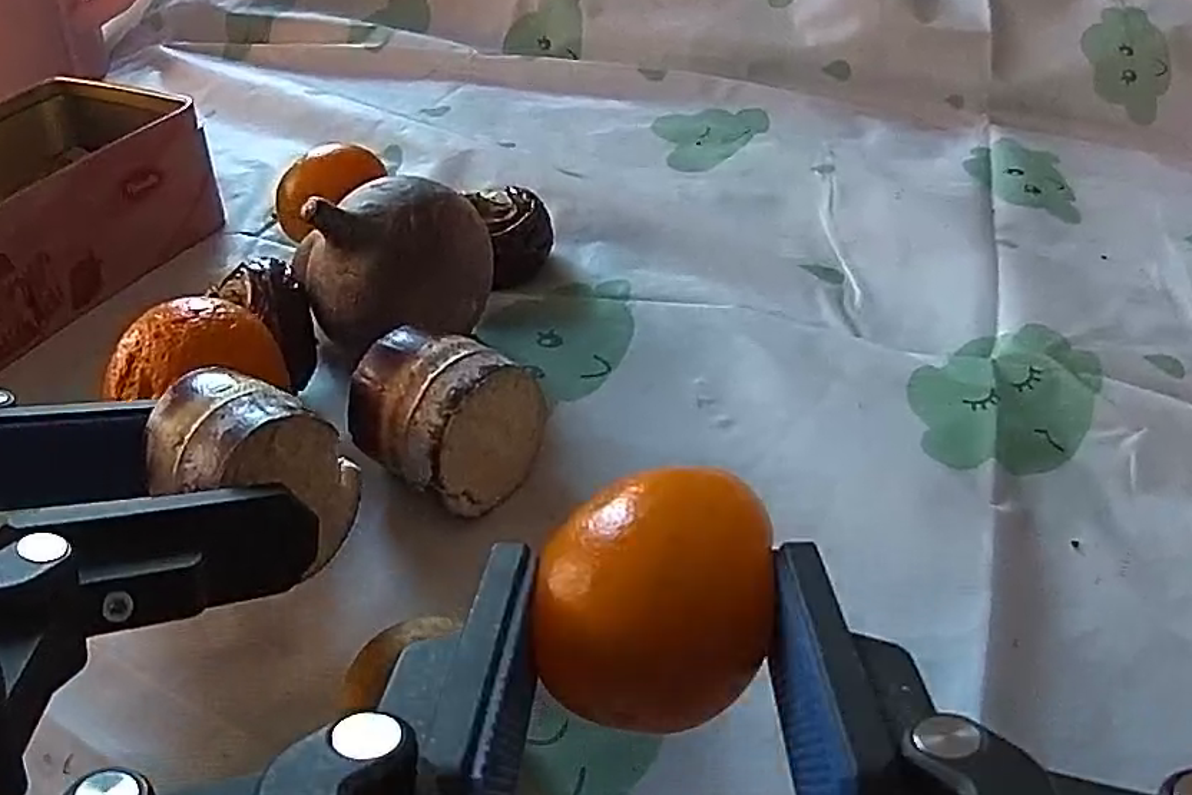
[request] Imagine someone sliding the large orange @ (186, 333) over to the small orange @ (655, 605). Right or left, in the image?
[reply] right
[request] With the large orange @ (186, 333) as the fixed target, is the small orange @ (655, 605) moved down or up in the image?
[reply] up
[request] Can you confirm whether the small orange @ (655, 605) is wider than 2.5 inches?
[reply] no
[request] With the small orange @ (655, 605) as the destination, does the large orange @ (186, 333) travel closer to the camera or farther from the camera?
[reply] closer
